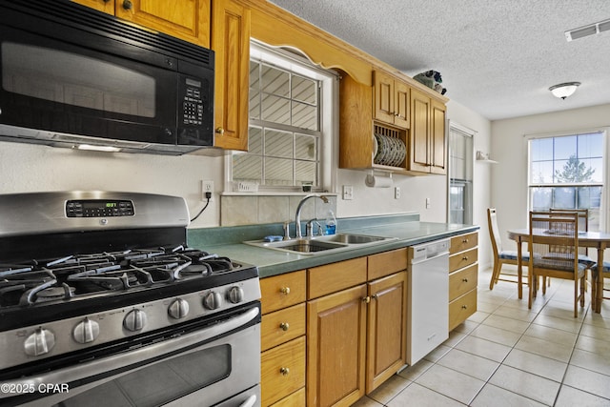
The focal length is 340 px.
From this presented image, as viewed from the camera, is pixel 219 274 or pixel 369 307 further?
pixel 369 307

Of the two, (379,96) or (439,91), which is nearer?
(379,96)

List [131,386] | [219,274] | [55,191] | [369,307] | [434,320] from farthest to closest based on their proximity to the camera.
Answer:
[434,320]
[369,307]
[55,191]
[219,274]
[131,386]

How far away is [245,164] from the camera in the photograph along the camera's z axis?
7.41 feet

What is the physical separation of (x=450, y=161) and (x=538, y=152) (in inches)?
67.5

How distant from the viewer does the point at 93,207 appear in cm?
138

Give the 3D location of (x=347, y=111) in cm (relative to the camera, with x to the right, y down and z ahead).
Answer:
(33, -72, 265)

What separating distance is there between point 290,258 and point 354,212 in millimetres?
1421

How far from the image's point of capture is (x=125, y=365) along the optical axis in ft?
3.02

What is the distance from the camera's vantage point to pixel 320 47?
2117mm

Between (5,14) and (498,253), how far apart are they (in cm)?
481

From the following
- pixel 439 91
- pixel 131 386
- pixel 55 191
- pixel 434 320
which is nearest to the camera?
pixel 131 386

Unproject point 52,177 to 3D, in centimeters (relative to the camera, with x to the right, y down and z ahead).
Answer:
(-104, -11, 139)

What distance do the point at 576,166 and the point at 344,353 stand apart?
4.97 m

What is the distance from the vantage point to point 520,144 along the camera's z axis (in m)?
5.25

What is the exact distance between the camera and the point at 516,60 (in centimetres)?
309

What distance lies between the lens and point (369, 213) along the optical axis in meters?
3.01

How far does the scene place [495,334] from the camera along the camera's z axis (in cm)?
291

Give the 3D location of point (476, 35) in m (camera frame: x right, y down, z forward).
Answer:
(1.31, -1.29, 2.59)

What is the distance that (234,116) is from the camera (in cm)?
161

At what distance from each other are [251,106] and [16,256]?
152 centimetres

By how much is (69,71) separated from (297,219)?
4.57 ft

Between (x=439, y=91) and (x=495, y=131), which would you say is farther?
(x=495, y=131)
